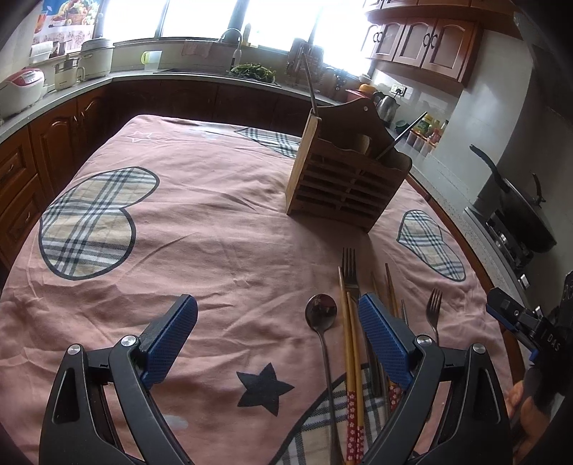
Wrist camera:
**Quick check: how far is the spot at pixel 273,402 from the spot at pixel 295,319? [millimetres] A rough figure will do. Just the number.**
80

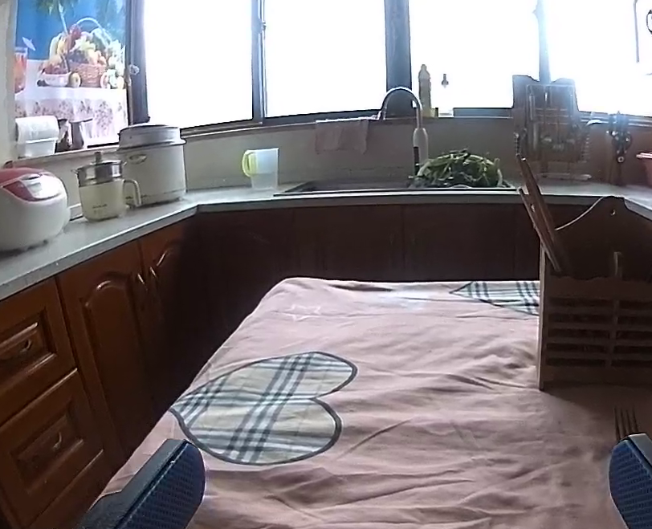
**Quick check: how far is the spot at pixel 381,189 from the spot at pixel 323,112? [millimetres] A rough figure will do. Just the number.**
711

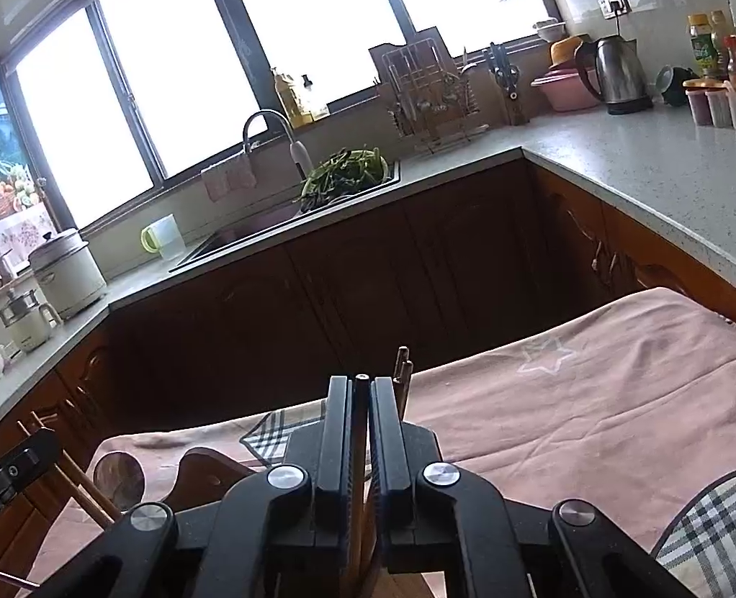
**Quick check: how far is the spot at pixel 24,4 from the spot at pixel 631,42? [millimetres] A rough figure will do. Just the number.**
2534

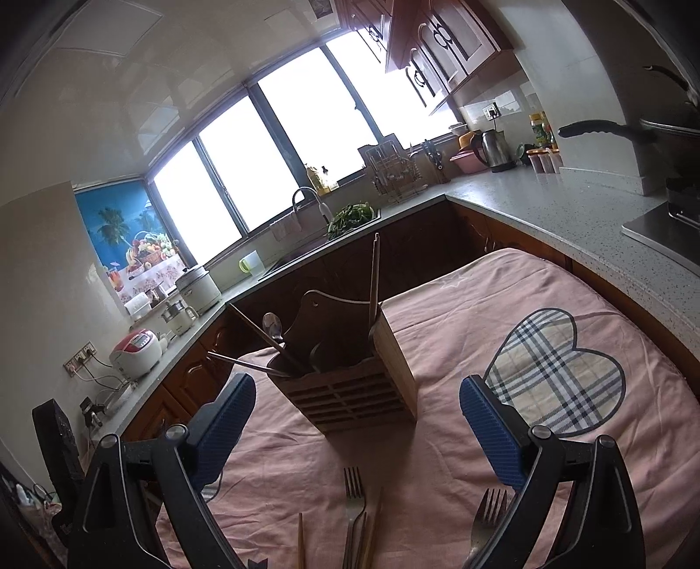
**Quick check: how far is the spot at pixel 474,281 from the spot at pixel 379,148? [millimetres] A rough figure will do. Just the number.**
1306

